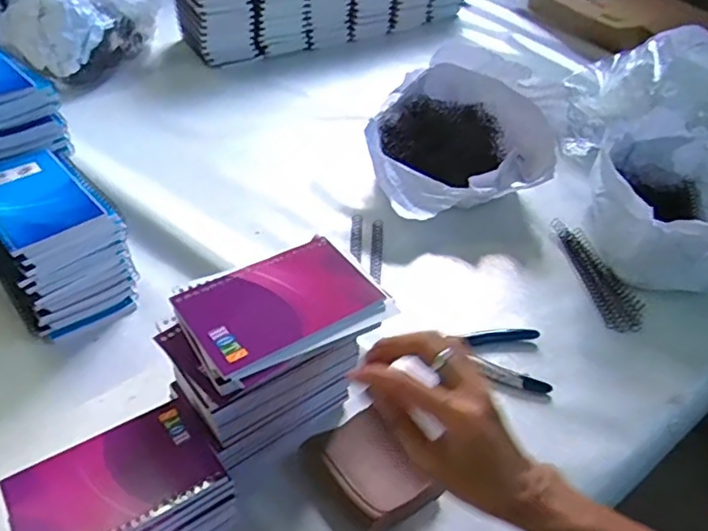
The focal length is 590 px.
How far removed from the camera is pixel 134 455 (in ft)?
1.374

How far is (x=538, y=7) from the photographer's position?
1322 mm

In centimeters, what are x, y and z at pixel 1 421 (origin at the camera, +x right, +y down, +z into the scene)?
(-29.2, 12.9, 48.4)

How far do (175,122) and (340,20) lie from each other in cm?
39.6

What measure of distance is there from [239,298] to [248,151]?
505 millimetres

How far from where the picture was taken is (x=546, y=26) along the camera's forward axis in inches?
52.03

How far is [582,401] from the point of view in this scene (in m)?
0.543

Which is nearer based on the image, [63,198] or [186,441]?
[186,441]

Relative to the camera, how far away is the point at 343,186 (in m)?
0.775

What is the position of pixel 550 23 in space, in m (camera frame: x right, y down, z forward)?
(0.439, -0.542, 1.309)

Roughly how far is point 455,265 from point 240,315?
0.350m

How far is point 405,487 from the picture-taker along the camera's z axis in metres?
0.432

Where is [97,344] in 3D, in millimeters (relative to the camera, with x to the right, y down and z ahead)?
(-241, 75, 552)

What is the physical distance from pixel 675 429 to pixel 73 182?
0.593 meters

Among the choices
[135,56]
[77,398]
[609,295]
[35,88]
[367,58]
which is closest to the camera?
[77,398]

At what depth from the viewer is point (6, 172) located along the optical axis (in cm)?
54.7

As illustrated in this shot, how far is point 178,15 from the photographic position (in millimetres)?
1047

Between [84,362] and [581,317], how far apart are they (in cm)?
49.7

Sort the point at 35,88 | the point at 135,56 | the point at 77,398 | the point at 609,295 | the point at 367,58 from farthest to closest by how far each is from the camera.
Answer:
the point at 367,58, the point at 135,56, the point at 609,295, the point at 35,88, the point at 77,398

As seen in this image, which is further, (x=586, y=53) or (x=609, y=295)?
(x=586, y=53)

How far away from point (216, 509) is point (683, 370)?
0.464m

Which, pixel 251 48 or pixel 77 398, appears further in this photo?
pixel 251 48

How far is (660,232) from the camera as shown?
612mm
